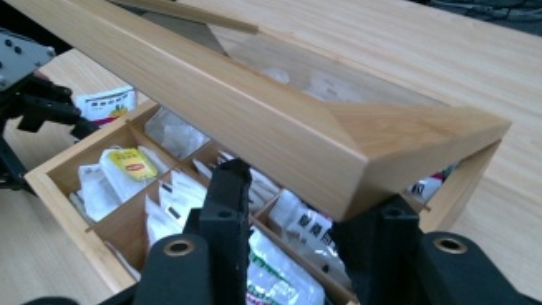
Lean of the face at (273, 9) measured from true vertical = 90 degrees
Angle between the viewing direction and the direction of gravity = 43 degrees
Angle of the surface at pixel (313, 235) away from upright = 63 degrees
